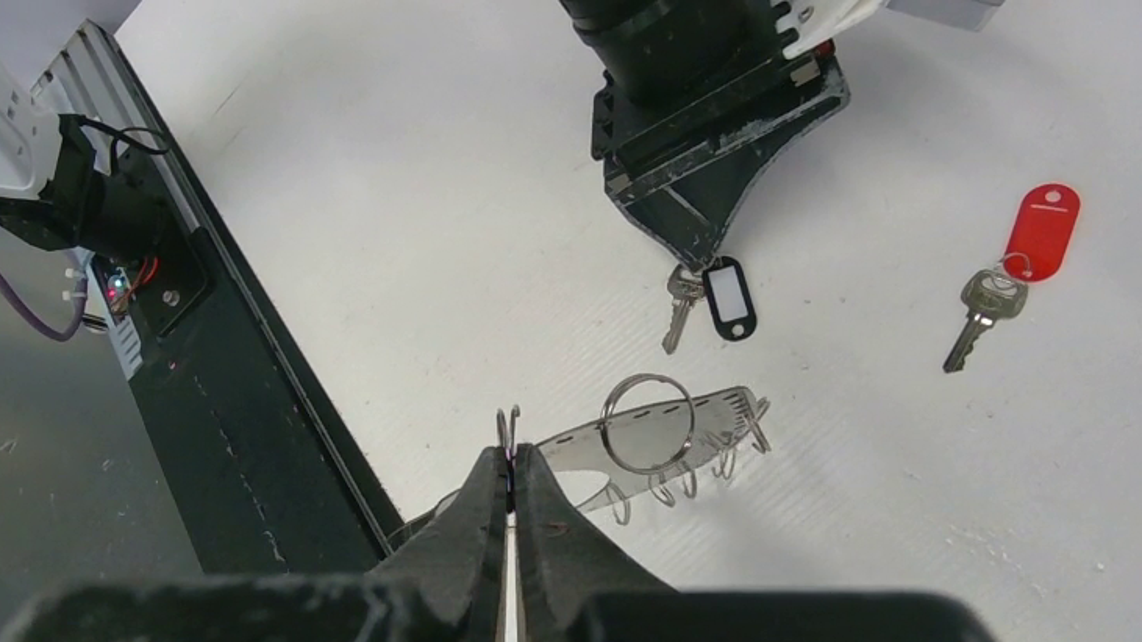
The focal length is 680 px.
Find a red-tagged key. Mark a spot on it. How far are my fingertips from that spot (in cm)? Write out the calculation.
Where the fingertips would meet: at (512, 461), depth ≈ 14.9 cm
Red-tagged key: at (1049, 214), depth ≈ 31.3 cm
Forward = object depth − fingertip depth = 31.3 − 14.9 = 16.4 cm
Right of the fingertips ≈ 25.0 cm
Down from the fingertips ≈ -9.6 cm
Distance = √(forward² + right² + down²) = √(16.4² + 25.0² + (-9.6)²) = 31.4 cm
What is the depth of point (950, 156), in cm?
33.6
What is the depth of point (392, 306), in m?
0.461
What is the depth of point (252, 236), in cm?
53.5
